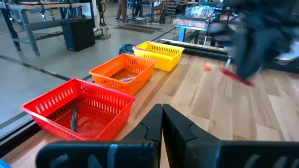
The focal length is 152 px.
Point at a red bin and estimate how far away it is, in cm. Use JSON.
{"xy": [79, 110], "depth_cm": 31.3}
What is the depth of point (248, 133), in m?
0.281
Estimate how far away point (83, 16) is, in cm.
350.9
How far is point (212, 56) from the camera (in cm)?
60.7
